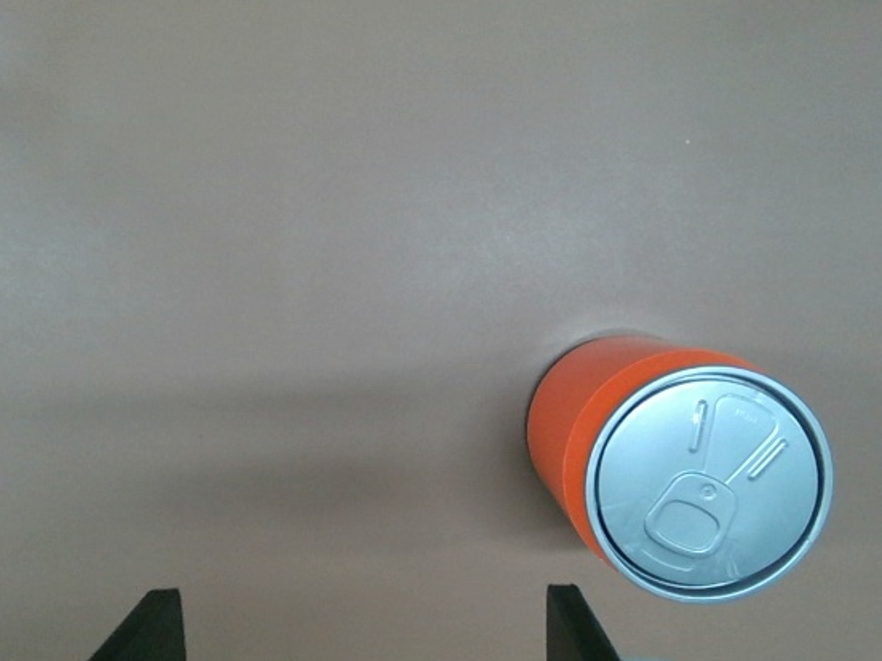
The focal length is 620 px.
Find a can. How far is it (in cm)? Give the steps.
Pixel: (684, 463)
Endpoints: (609, 563), (744, 361)
Size in pixels = sqrt((744 - 609)**2 + (563 - 361)**2) = 243 px
Real size ~ 16.4 cm
Distance from the camera = focal length * real size / size in pixels = 620 * 16.4 / 243 = 41.8 cm
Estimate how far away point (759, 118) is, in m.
0.572
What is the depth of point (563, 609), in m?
0.135
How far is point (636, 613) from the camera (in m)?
0.635
